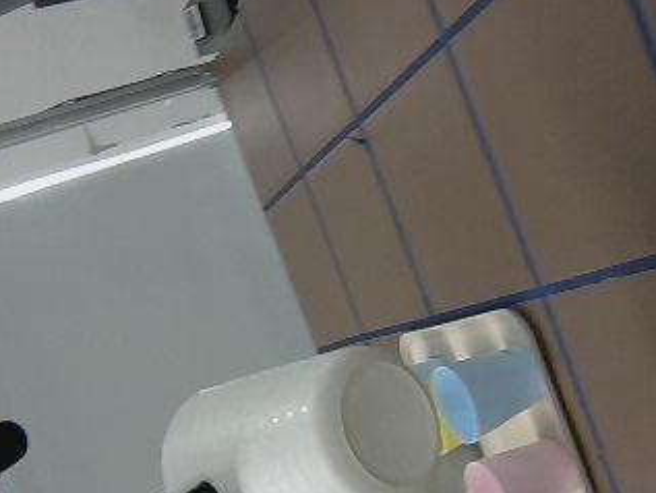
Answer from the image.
| line length the spot at x=270, y=172 to the spot at x=644, y=230 (centimetres) | 81.0 |
| nearer to lens (the spot at x=255, y=25 / the spot at x=381, y=85) | spot at x=381, y=85 |
| the spot at x=270, y=172 camera distance (centimetres) | 143.6 |
| far object the spot at x=439, y=297 vs the spot at x=644, y=230 | spot at x=439, y=297 |
| nearer the camera, the spot at x=40, y=247 or the spot at x=342, y=442 | spot at x=342, y=442 |
| range the spot at x=40, y=247 to the spot at x=381, y=85 (centimetres) | 166.4 |
| real distance the spot at x=439, y=297 to the spot at x=342, y=442 (centimetres) | 66.1 |
